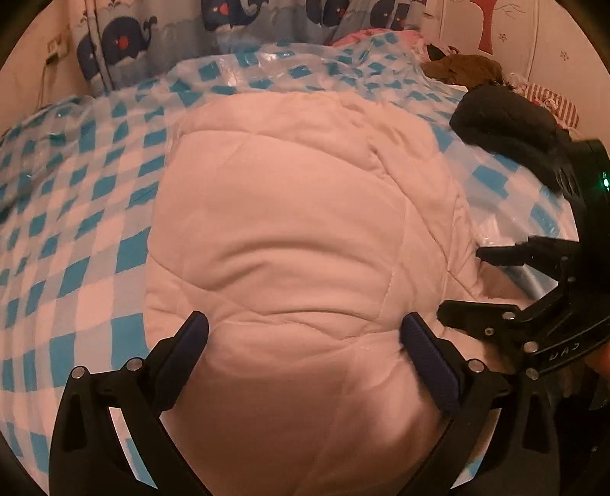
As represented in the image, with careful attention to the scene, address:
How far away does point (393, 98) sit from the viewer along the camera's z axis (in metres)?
0.55

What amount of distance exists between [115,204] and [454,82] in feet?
4.20

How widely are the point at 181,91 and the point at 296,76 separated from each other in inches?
12.62

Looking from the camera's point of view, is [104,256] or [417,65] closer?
[104,256]

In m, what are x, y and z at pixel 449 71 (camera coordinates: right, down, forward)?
(0.681, -0.828, 0.725)

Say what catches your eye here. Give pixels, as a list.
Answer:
- black garment (505, 121)
- striped cloth (551, 102)
- pale pink quilted padded garment (290, 214)
- blue-and-white checked cover (75, 214)

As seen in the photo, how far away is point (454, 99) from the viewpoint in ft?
2.04

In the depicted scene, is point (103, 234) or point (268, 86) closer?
point (103, 234)

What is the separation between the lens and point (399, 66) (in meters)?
0.69

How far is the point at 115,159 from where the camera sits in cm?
38.1

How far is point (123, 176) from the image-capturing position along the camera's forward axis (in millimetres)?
333

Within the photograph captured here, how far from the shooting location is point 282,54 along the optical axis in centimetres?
55.8

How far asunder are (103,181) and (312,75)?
0.59m

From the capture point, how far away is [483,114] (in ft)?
1.13

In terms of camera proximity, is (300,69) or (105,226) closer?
(105,226)

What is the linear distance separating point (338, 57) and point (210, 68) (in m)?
0.46

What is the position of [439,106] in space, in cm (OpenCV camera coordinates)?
(42.5, -44.7, 56.6)

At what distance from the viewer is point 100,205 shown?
0.28 meters
